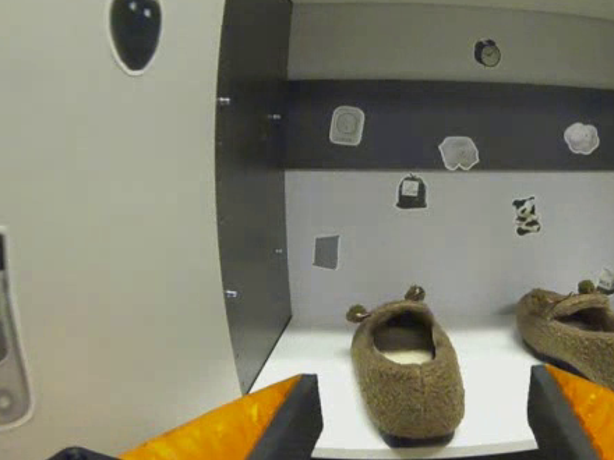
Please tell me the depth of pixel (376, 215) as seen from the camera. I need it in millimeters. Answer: The depth is 534 millimeters.
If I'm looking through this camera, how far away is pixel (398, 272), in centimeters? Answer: Its depth is about 54.3 centimeters.
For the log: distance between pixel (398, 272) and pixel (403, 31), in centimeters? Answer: roughly 33.8 centimeters
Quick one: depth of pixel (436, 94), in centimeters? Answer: 49.3 centimeters, roughly.
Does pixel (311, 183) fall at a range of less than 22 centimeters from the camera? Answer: No
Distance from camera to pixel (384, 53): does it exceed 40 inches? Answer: No
